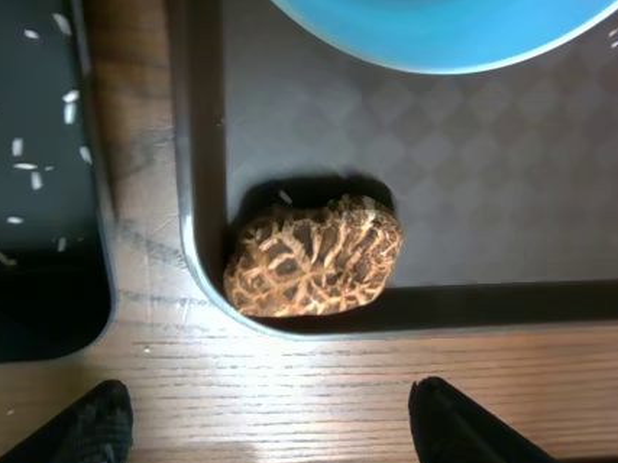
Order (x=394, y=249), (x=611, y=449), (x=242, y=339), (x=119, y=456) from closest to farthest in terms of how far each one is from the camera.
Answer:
(x=119, y=456), (x=394, y=249), (x=242, y=339), (x=611, y=449)

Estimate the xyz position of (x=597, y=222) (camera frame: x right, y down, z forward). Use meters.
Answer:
(0.116, -0.004, 0.199)

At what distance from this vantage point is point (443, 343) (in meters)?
0.220

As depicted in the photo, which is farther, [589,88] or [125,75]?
[589,88]

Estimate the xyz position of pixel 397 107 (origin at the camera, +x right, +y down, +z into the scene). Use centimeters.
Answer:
(2.9, -4.2, 16.2)

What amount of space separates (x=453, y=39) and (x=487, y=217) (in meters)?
0.084

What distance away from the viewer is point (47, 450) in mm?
62

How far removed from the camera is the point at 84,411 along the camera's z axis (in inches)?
2.90

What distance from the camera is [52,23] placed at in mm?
131

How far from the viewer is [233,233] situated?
6.72 inches

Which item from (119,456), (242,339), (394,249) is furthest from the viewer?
(242,339)

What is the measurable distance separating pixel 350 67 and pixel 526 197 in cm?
8.8

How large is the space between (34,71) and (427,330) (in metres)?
0.165

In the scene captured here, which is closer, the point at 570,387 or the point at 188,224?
the point at 188,224

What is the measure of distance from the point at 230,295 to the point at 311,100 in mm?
71

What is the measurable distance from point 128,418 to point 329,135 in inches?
4.26

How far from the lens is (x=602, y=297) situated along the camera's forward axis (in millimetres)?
210

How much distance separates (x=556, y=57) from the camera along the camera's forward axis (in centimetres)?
16.4

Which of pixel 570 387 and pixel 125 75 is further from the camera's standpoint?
pixel 570 387

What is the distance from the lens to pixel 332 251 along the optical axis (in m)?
0.156

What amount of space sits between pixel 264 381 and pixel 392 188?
104mm

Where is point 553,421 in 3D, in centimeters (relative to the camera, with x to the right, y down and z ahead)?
(13.0, 10.2, 25.8)

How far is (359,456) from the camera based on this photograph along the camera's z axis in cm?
24.7
